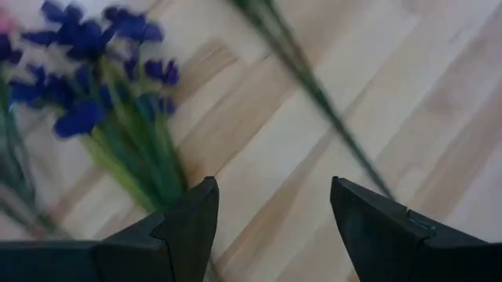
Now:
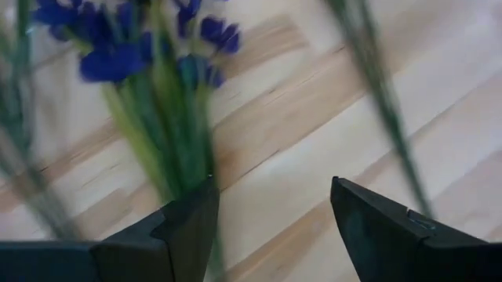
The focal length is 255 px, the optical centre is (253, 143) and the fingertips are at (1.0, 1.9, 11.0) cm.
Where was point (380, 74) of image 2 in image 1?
[305, 67]
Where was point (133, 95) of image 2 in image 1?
[105, 137]
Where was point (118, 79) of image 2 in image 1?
[89, 128]
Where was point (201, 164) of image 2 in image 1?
[175, 180]
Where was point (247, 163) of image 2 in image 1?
[212, 168]
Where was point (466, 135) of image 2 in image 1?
[390, 99]
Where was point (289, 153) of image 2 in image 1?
[244, 152]
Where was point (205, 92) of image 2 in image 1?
[162, 120]
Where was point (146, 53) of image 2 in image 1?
[106, 102]
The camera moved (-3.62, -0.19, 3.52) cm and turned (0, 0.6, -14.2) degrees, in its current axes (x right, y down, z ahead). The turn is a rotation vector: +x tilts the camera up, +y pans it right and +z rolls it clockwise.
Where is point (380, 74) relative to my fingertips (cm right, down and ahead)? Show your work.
Match in image 1: (305, 67)
Lens distortion: small
Corrected for the turn = (305, 67) rotated by (0, -0.6, 14.2) degrees = (319, 82)
Disparity in x = 319 − 380 = -61 px
Pixels from centre = 319 − 253 = 66 px
Depth = (focal length × move right − pixels from centre × move ahead) ÷ disparity = (255 × (-3.62) − 66 × 3.52) ÷ (-61) = (-923.1 − 232.32) ÷ (-61) = -1155.42 ÷ (-61) = 18.9 cm
Right of the camera = (x − centre x) × depth ÷ focal length = (380 − 253) × 18.9 ÷ 255 = 9.4 cm
Down from the camera = (y − centre y) × depth ÷ focal length = (74 − 143) × 18.9 ÷ 255 = -5.1 cm
Offset = (right, down, depth) − fingertips = (9.4, -5.1, 18.9) − (1.0, 1.9, 11.0) = (8.4, -7.0, 7.9) cm
Between the fingers? no
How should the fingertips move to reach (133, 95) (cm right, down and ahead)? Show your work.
Match in image 1: (105, 137)
Lens distortion: small
Corrected for the turn = (105, 137) rotated by (0, -0.6, 14.2) degrees = (107, 100)
Disparity in x = 107 − 133 = -26 px
Pixels from centre = 107 − 253 = -146 px
Depth = (focal length × move right − pixels from centre × move ahead) ÷ disparity = (255 × (-3.62) − (-146) × 3.52) ÷ (-26) = (-923.1 − (-513.92)) ÷ (-26) = -409.18 ÷ (-26) = 15.7 cm
Right of the camera = (x − centre x) × depth ÷ focal length = (133 − 253) × 15.7 ÷ 255 = -7.4 cm
Down from the camera = (y − centre y) × depth ÷ focal length = (95 − 143) × 15.7 ÷ 255 = -3.0 cm
Offset = (right, down, depth) − fingertips = (-7.4, -3.0, 15.7) − (1.0, 1.9, 11.0) = (-8.4, -4.9, 4.7) cm
Between the fingers? no
